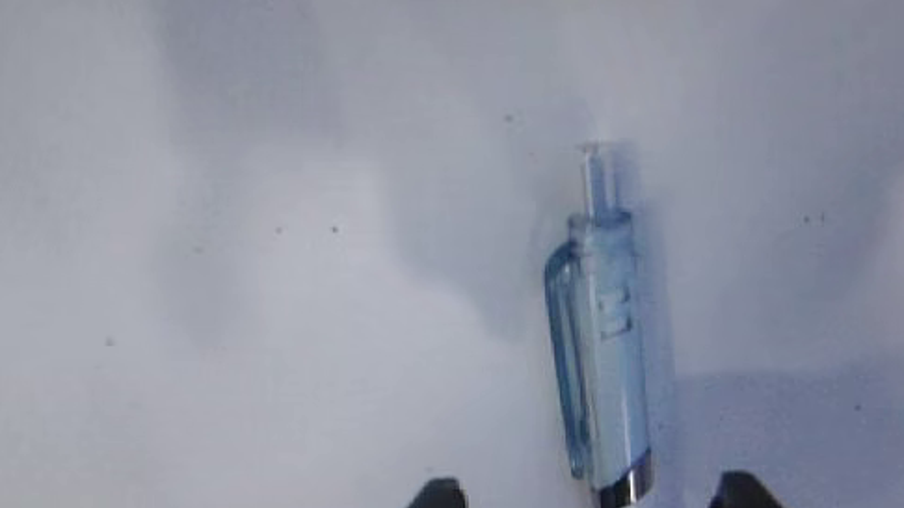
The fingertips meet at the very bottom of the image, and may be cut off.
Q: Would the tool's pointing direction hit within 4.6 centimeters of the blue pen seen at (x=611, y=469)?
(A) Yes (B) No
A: A
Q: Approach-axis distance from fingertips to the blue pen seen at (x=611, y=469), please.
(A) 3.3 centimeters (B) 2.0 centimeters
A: A
